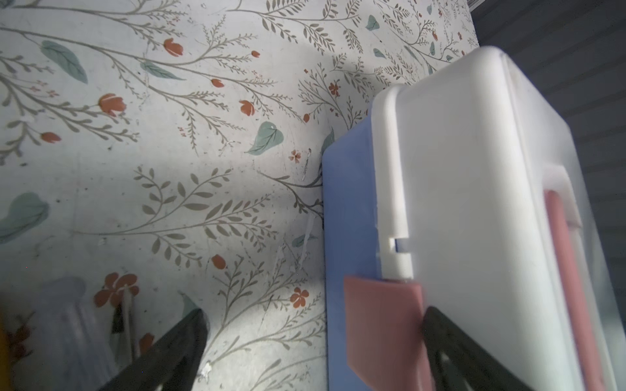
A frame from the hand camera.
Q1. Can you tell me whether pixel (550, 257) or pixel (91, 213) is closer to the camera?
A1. pixel (550, 257)

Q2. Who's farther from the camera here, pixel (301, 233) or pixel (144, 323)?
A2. pixel (301, 233)

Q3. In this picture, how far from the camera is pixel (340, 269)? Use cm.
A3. 15.3 cm

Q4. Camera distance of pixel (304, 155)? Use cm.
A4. 18.7 cm

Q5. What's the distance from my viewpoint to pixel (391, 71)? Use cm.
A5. 28.4 cm

